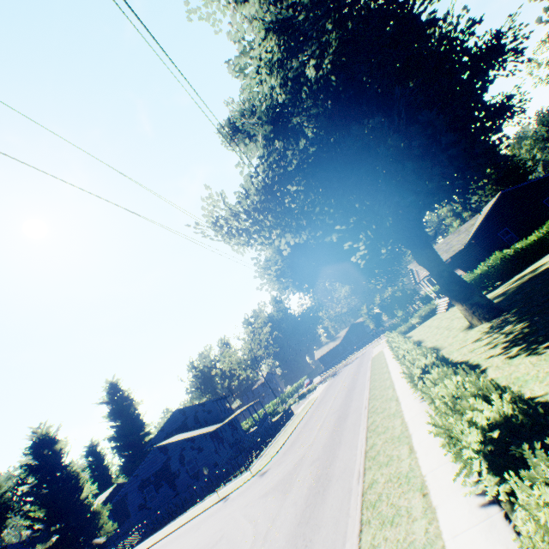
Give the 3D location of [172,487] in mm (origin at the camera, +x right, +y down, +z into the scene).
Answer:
(-11179, 23442, 30188)

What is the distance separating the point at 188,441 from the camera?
104 ft

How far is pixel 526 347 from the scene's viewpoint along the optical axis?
997 cm

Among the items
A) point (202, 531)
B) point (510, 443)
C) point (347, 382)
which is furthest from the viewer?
point (347, 382)

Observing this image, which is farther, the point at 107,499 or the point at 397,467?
the point at 107,499

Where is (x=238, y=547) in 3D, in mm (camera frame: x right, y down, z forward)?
(-1403, 10513, 10562)

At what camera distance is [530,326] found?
37.7 feet

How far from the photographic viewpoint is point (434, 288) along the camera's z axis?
157 feet

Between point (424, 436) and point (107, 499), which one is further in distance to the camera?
point (107, 499)

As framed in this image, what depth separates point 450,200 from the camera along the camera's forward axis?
1229cm

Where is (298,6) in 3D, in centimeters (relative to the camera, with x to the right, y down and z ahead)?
(93, -1023, 1048)

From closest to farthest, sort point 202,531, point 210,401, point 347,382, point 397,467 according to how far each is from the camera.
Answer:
1. point 397,467
2. point 202,531
3. point 347,382
4. point 210,401

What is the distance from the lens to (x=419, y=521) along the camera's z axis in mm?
5703

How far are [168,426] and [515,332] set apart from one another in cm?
4451

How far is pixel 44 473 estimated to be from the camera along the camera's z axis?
29.0 meters

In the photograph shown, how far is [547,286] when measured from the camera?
15.0 m

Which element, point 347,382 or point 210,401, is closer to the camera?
point 347,382

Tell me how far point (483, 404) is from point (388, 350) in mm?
30103

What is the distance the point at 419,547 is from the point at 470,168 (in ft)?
50.2

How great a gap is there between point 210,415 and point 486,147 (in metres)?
44.7

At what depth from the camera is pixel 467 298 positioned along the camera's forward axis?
55.9 feet

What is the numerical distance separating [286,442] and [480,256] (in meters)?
27.7

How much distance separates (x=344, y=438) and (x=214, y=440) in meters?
26.3
